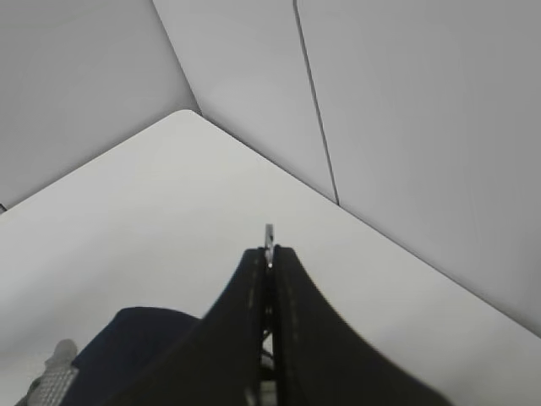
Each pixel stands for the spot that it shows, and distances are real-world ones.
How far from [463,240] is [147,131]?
1.839 ft

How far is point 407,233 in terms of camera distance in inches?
15.09

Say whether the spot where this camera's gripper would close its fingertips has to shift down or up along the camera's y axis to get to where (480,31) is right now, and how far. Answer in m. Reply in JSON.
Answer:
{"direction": "up", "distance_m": 0.106}

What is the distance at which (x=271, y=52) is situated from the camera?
40.7cm

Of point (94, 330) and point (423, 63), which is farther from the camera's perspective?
point (94, 330)

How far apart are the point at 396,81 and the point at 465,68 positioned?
5.7cm

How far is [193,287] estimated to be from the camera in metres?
0.435

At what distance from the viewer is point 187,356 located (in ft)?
0.224

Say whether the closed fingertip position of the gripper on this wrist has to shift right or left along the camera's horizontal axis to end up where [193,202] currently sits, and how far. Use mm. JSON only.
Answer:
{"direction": "left", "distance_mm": 102}

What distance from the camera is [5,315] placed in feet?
1.592

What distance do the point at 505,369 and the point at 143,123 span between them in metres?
0.636

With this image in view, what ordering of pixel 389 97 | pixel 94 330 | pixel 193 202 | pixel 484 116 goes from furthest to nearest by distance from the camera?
pixel 193 202, pixel 94 330, pixel 389 97, pixel 484 116

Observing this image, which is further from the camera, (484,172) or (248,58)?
(248,58)

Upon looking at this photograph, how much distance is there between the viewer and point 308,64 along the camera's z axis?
1.201ft

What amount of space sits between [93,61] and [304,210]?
41.9cm

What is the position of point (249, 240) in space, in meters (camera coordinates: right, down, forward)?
(-0.025, 0.059, 0.460)

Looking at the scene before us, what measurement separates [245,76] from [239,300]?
438 mm

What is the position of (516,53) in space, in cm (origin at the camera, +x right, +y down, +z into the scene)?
(12.0, -6.6, 20.6)

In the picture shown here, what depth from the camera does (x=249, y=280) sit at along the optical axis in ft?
0.313

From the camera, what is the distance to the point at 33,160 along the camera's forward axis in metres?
0.652

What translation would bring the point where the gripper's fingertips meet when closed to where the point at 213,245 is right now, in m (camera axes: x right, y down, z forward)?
(-0.066, 0.040, 0.350)

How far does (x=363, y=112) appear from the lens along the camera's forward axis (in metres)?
0.338

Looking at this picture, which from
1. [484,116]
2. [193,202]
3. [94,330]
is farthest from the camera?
[193,202]

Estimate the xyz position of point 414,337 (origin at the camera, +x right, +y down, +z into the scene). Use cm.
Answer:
(11.2, 11.8, 33.1)

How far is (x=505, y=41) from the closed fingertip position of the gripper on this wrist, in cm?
17.5

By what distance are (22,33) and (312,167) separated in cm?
44.2

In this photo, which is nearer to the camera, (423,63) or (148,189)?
(423,63)
